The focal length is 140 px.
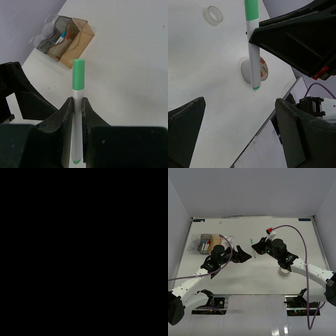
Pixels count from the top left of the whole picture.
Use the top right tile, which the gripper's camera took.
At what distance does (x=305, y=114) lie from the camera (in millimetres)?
96

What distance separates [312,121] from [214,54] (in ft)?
1.105

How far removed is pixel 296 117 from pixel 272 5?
2.361 feet

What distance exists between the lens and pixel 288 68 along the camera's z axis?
2.250 feet

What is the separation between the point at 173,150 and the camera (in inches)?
3.23

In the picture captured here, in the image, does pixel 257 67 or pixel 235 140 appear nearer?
pixel 257 67

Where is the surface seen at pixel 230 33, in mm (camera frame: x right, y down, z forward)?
(-68, -162, 437)

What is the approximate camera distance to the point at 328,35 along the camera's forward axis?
136mm

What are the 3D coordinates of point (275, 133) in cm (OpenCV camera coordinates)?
(8.5, 18.0, 49.7)

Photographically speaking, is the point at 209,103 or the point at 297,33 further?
the point at 209,103

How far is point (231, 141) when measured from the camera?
0.354 metres

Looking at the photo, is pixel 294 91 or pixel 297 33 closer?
pixel 297 33

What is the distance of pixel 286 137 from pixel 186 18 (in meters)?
0.358

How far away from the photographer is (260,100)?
0.476 m

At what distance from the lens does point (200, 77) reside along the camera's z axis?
32.6 centimetres

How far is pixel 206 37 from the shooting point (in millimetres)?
364

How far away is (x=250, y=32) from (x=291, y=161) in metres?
0.116

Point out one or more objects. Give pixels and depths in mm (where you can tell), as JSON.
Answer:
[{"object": "translucent ring", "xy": [213, 15]}, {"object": "table", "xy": [177, 63], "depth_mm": 292}]
